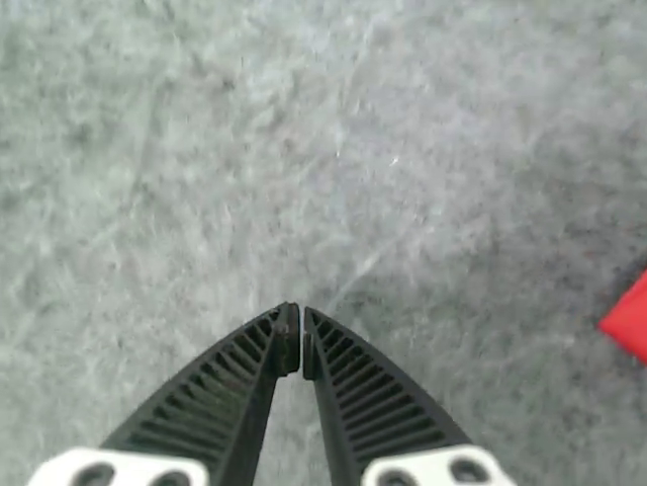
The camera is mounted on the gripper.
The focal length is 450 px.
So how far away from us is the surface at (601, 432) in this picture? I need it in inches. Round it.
about 6 in
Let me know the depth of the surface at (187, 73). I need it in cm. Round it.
about 17 cm
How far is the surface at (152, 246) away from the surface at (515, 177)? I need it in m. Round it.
about 0.13 m
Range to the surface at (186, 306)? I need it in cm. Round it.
about 15 cm
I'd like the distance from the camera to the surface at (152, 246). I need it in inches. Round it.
about 6 in
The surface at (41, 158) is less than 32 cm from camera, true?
yes
